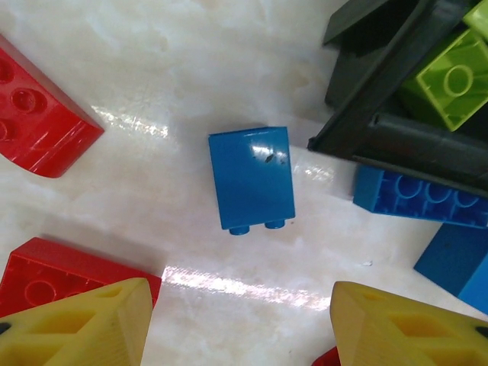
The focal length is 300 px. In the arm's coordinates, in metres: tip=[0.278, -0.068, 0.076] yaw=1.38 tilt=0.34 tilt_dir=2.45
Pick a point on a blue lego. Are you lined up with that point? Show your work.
Blue lego: pixel (252, 167)
Going straight down, the gripper lands at: (220, 231)
Error right in the picture ≈ 0.009 m
Error up in the picture ≈ 0.036 m
Picture right, in the arm's axes = (cos(yaw), sin(yaw)) = (cos(1.38), sin(1.38)) = (0.190, 0.982)
Picture up, in the arm's axes = (-sin(yaw), cos(yaw)) = (-0.982, 0.190)
Move = error right × picture right + error up × picture up = 0.009 × (0.190, 0.982) + 0.036 × (-0.982, 0.190) = (-0.034, 0.016) m
Goal = tip + move = (0.278, -0.068) + (-0.034, 0.016) = (0.244, -0.052) m
Length of the move = √((-0.034)² + 0.016²) = 0.038 m
Lined up (within 0.02 m)? 0.038 ≥ 0.02, so no
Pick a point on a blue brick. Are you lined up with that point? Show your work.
Blue brick: pixel (453, 261)
Going straight down, the gripper lands at: (220, 231)
Error right in the picture ≈ 0.121 m
Error up in the picture ≈ -0.014 m
Picture right, in the arm's axes = (cos(yaw), sin(yaw)) = (cos(1.38), sin(1.38)) = (0.190, 0.982)
Picture up, in the arm's axes = (-sin(yaw), cos(yaw)) = (-0.982, 0.190)
Move = error right × picture right + error up × picture up = 0.121 × (0.190, 0.982) + (-0.014) × (-0.982, 0.190) = (0.037, 0.116) m
Goal = tip + move = (0.278, -0.068) + (0.037, 0.116) = (0.315, 0.048) m
Length of the move = √(0.037² + 0.116²) = 0.122 m
Lined up (within 0.02 m)? 0.122 ≥ 0.02, so no
